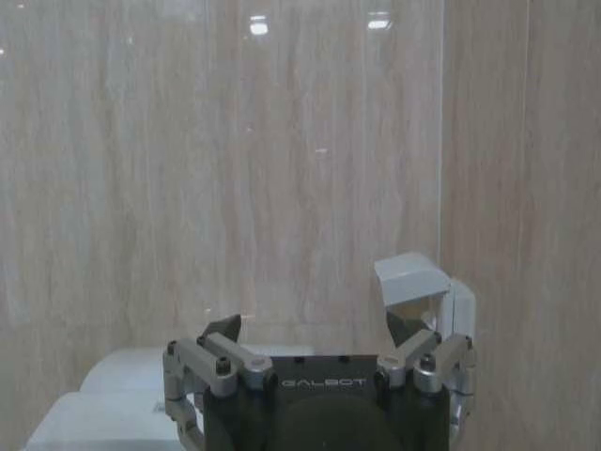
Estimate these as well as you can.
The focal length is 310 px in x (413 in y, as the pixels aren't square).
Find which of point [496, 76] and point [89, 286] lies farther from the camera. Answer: point [89, 286]
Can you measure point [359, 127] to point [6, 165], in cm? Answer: 77 cm
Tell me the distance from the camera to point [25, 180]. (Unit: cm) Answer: 67 cm
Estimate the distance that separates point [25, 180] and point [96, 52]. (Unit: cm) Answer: 27 cm
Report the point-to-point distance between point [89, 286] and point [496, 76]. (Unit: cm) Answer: 84 cm
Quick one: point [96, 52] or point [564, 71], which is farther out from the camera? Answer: point [96, 52]
